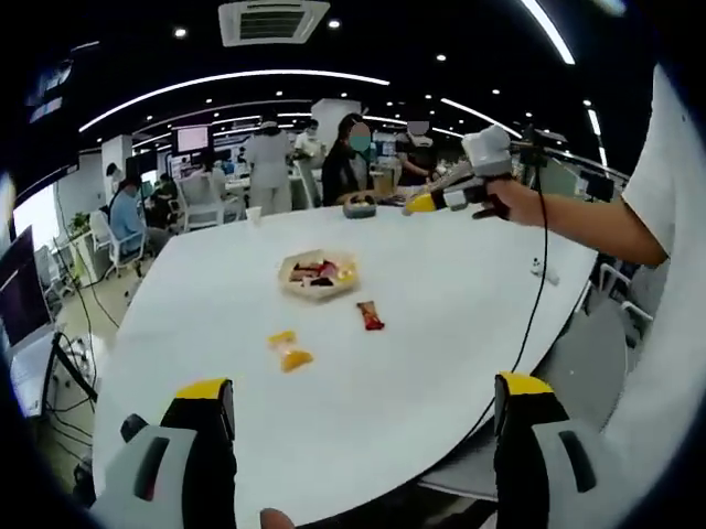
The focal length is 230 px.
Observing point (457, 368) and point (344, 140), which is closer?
point (457, 368)

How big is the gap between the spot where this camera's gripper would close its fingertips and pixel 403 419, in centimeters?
21.6

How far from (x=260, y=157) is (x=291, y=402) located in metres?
2.392

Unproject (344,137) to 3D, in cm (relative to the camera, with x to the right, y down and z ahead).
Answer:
(-9.9, -86.2, 134.0)

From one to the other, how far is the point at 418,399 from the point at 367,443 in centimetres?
10.0

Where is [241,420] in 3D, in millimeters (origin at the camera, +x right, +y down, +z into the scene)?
(-165, 209, 244)

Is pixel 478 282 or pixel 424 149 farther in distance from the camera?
pixel 424 149

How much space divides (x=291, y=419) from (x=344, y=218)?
0.898m

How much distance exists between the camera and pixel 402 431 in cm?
24.9

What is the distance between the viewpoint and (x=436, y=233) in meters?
0.915

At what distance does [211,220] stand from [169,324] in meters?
1.847

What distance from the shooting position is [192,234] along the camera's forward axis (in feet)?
3.004

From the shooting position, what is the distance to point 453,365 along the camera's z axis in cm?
34.6

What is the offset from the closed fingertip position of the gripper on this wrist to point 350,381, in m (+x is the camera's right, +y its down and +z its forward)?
(-0.012, 0.117, 0.199)

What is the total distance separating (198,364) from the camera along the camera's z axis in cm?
31.6

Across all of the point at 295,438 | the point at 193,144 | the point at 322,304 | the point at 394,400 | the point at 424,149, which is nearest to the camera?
the point at 295,438

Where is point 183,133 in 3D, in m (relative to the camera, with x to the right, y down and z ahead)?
(-1.948, -1.508, 1.689)

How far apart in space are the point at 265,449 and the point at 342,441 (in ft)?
0.332

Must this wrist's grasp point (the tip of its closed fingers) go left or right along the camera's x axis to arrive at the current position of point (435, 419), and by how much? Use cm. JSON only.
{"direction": "right", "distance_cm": 10.6}

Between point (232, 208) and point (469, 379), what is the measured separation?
7.884 ft

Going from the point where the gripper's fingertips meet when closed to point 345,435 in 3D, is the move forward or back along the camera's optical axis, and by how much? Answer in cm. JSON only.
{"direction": "forward", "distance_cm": 12.0}

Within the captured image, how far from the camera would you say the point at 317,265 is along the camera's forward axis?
1.976 feet

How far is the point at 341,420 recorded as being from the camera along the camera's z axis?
265mm

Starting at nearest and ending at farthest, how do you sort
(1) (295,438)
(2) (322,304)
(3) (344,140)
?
(1) (295,438)
(2) (322,304)
(3) (344,140)

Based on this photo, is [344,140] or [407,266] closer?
[407,266]

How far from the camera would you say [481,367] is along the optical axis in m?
0.335

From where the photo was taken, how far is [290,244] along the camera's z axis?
781mm
